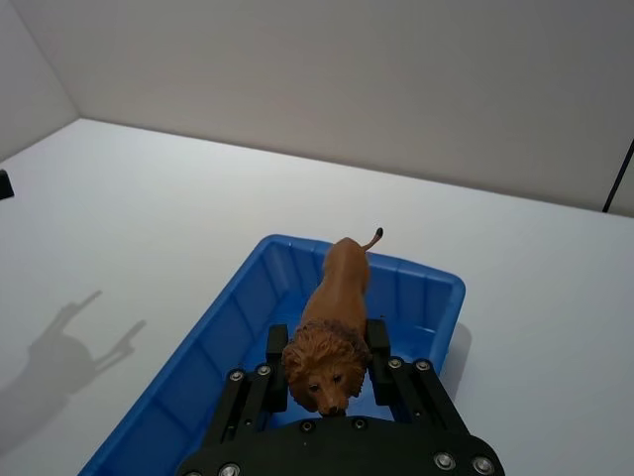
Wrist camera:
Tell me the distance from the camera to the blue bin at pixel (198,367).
30.0 centimetres

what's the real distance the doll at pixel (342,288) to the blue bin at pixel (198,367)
18.2 centimetres

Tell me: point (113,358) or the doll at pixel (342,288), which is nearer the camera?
the doll at pixel (342,288)

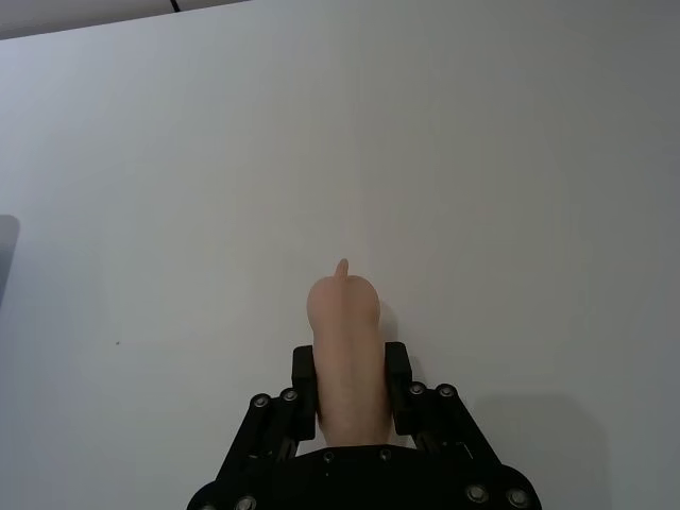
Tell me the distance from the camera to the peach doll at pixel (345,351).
16.0 centimetres

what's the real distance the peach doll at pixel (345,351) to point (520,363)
8.6 centimetres

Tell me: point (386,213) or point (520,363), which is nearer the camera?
point (520,363)

